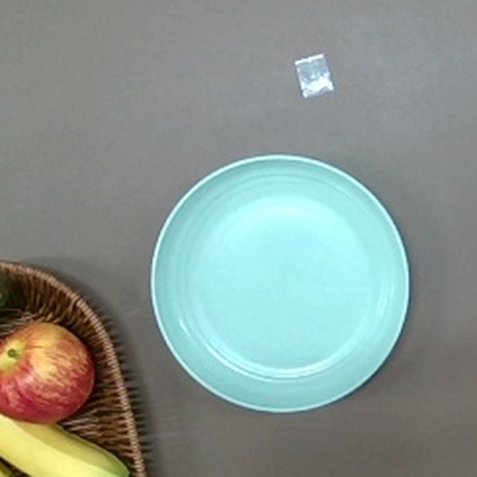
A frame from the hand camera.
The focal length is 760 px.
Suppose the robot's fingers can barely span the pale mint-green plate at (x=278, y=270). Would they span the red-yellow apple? yes
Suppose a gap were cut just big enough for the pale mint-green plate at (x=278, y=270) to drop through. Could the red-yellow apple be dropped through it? yes
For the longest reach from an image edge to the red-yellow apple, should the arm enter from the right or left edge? right
